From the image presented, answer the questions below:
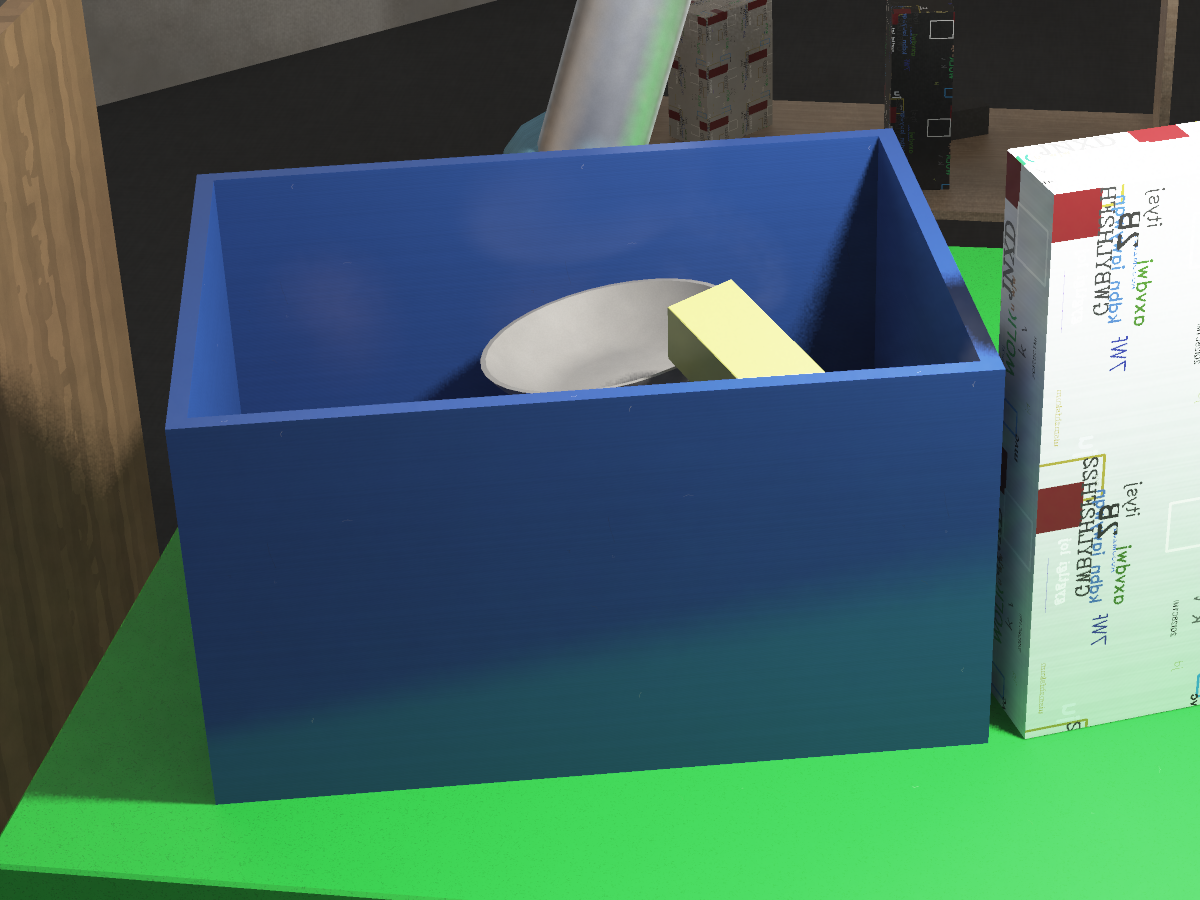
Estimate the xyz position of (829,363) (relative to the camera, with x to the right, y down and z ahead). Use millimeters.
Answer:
(138, -52, 1575)

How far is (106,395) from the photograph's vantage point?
200.4 cm

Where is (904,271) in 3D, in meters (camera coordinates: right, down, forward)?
(0.169, -0.099, 1.452)

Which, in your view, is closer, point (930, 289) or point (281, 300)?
point (930, 289)

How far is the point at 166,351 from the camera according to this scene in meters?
3.135

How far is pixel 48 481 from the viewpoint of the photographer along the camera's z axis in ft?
6.210

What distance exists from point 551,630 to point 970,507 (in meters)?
0.216

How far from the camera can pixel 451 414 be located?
1240mm

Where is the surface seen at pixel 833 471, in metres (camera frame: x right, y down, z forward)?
(0.113, 0.010, 1.273)

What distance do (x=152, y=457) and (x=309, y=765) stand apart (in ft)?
5.330

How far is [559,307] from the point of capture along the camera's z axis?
1.509 metres

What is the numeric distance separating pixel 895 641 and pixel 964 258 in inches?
23.52

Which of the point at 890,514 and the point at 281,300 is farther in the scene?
the point at 281,300

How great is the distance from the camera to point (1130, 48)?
387.5 cm

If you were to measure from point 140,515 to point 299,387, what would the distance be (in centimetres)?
58.1

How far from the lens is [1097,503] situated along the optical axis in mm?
1302

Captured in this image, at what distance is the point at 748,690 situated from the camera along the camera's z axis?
4.373 feet

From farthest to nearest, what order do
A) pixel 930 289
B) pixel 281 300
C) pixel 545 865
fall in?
pixel 281 300 → pixel 930 289 → pixel 545 865

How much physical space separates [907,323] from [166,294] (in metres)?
1.955

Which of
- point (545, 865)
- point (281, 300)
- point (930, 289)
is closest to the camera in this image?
point (545, 865)

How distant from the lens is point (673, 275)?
1.537 m

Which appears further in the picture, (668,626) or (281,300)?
(281,300)

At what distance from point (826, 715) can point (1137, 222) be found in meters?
0.301
